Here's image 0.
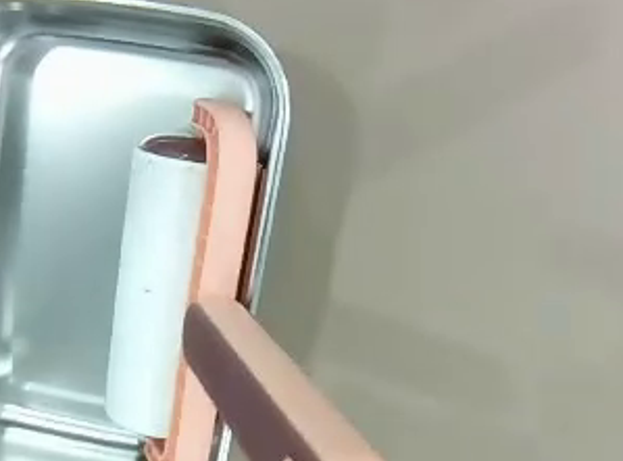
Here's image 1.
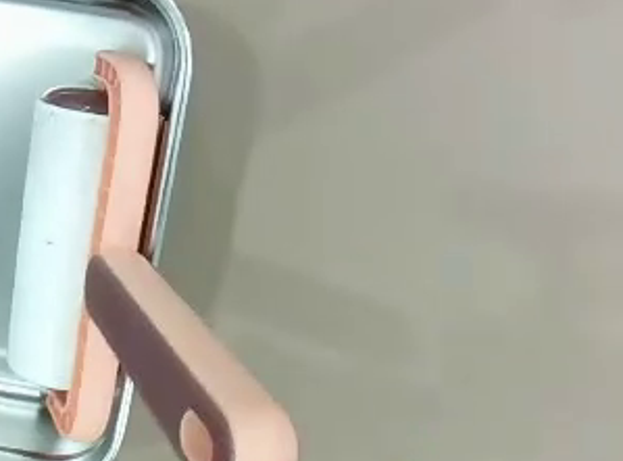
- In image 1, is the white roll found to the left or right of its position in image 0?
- Left
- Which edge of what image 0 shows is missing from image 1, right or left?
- Left
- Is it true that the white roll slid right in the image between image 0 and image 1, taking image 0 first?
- No
